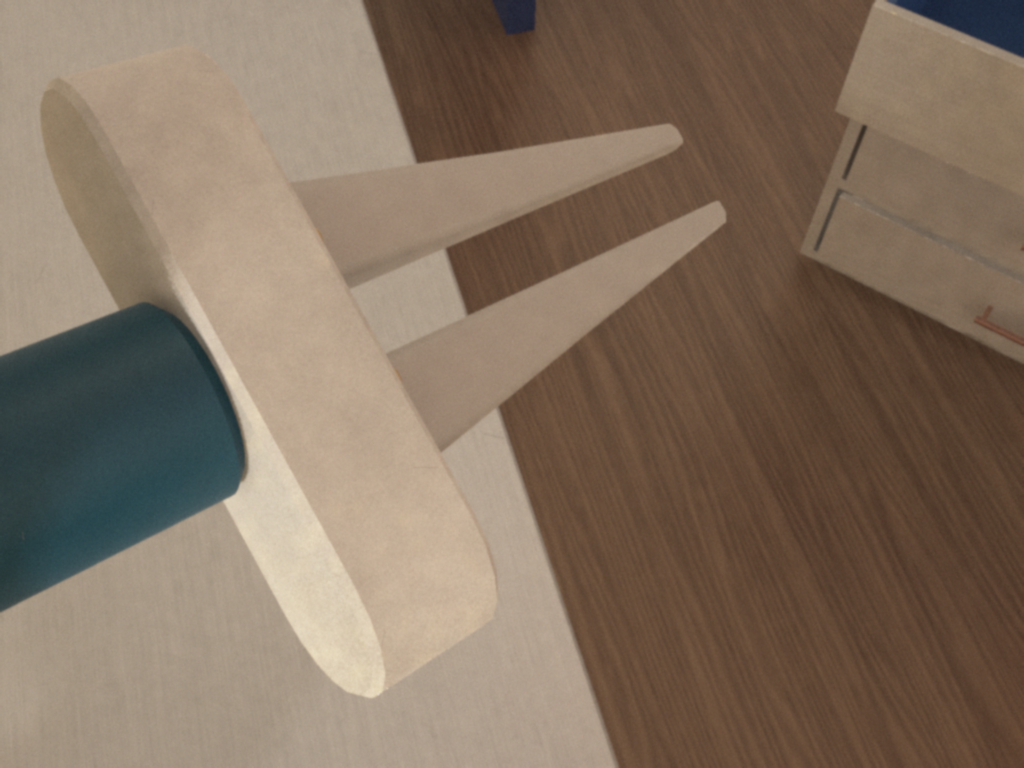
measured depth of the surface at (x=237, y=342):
20.7 centimetres
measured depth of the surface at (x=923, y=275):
152.8 centimetres
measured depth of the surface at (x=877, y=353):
156.0 centimetres
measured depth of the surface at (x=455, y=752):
51.1 centimetres
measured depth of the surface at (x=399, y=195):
25.2 centimetres
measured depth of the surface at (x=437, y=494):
21.5 centimetres
